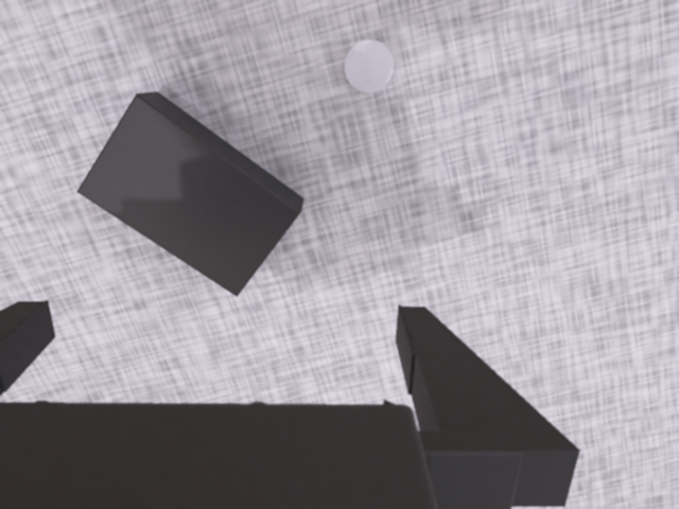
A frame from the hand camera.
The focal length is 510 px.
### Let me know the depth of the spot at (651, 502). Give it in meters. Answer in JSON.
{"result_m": 0.283}

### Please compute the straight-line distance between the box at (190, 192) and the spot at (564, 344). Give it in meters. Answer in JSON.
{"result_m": 0.187}

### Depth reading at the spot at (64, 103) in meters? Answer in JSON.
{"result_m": 0.209}

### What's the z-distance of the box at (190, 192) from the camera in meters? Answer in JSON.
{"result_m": 0.196}

